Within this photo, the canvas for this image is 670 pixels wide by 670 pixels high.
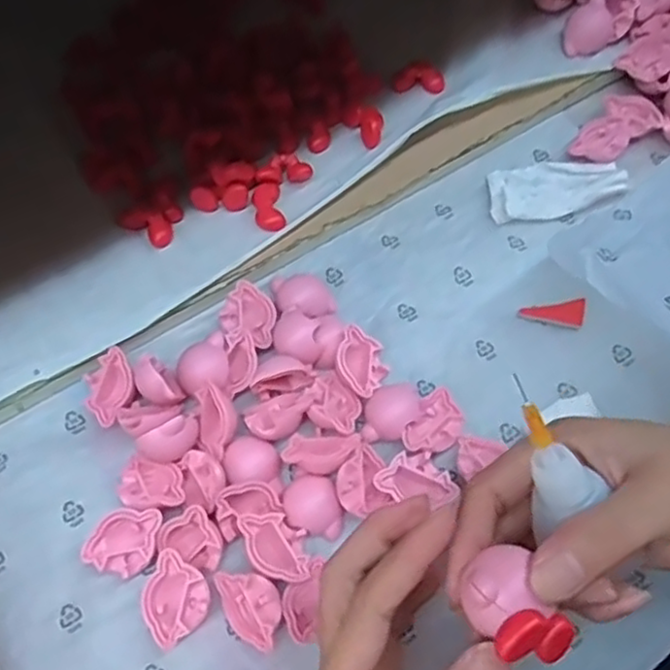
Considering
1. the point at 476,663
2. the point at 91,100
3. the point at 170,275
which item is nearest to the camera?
the point at 476,663

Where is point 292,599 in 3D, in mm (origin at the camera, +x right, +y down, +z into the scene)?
(-18, 111, 290)

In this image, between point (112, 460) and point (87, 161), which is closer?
point (112, 460)

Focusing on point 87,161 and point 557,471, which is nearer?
point 557,471

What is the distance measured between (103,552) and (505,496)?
178mm

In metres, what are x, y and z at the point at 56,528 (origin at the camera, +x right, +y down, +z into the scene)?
(-0.128, 0.089, 0.317)

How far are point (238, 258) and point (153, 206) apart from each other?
58 mm

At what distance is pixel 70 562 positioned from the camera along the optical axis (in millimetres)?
310

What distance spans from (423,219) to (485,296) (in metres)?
0.060

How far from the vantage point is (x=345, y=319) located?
374mm

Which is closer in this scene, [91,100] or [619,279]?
[619,279]

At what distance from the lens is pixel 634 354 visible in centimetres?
35.5

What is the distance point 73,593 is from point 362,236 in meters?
0.233

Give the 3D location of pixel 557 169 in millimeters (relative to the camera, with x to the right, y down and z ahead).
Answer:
(133, -99, 412)

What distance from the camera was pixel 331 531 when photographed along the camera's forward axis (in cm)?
31.5

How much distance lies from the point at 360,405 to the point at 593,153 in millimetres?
215

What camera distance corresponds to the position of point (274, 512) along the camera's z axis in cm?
31.3

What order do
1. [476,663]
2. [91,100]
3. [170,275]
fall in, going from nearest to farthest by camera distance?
[476,663] < [170,275] < [91,100]

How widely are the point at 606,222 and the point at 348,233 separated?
5.45 inches

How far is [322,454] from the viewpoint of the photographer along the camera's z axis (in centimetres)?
32.2

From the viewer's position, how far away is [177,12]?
46.4 centimetres

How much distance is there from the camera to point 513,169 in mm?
412

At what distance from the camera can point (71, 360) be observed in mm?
341
